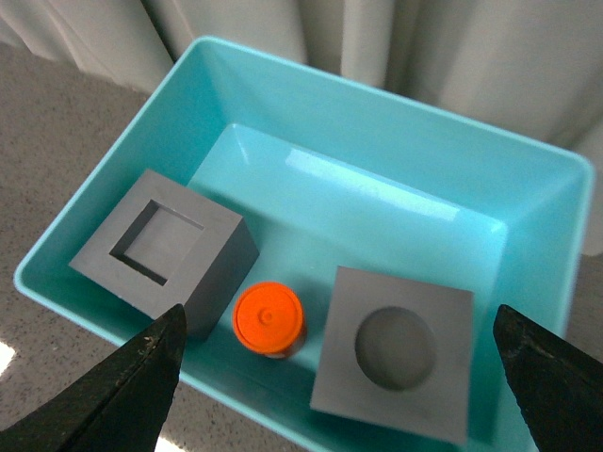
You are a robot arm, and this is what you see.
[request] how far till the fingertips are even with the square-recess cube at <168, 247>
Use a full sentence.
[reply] The approach-axis offset between the TCP and the square-recess cube at <168, 247> is 157 millimetres.
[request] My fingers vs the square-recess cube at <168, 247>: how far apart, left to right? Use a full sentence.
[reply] Centering the tool tip on the square-recess cube at <168, 247> calls for a sideways translation of 107 millimetres to the left.
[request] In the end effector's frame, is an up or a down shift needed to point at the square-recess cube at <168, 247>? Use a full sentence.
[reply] In the end effector's frame, the vertical direction toward the square-recess cube at <168, 247> is down.
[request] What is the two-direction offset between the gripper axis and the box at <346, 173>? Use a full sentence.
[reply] Aligning the claw with the box at <346, 173> in the gripper frame takes 35 millimetres to the right and 68 millimetres down.
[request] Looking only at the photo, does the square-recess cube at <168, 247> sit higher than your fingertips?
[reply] Yes.
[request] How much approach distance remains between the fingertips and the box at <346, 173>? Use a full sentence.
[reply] The axial distance from the jaws to the box at <346, 173> is 274 millimetres.
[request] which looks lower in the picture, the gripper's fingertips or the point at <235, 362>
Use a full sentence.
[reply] In the picture, the point at <235, 362> appears lower than the gripper's fingertips.
